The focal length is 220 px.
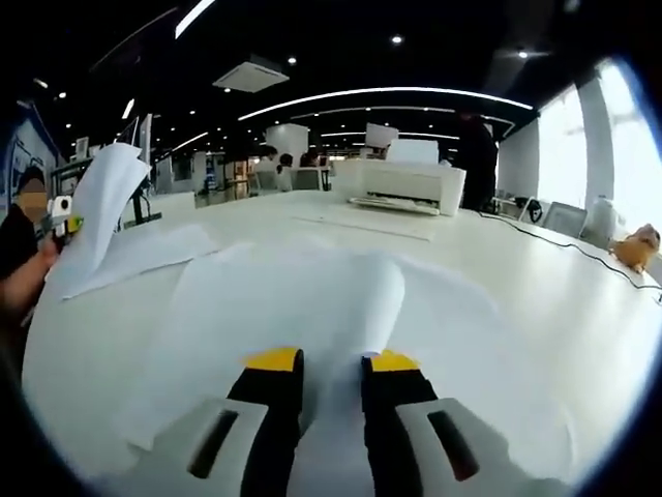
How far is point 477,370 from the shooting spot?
98 millimetres

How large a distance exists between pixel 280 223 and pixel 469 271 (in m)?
0.360

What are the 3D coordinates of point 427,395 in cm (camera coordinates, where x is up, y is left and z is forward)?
(-5.4, -3.6, 6.3)

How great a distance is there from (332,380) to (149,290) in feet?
0.704

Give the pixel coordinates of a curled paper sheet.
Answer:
(341,299)

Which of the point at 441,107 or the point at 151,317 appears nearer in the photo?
the point at 151,317

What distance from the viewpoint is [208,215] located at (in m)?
0.549

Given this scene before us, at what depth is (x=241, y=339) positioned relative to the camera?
13.0cm

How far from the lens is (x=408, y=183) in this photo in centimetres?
62.9

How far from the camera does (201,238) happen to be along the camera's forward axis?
0.344 meters

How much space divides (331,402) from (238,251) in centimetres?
23.4

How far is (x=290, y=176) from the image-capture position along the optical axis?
104.83 inches

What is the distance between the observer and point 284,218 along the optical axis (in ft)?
1.596

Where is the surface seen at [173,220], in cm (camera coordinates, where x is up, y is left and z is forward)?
(9.4, 47.0, 51.6)

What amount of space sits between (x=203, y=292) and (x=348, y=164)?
0.605 m

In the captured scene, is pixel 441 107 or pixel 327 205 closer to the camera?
pixel 327 205

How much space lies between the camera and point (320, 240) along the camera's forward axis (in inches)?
13.20
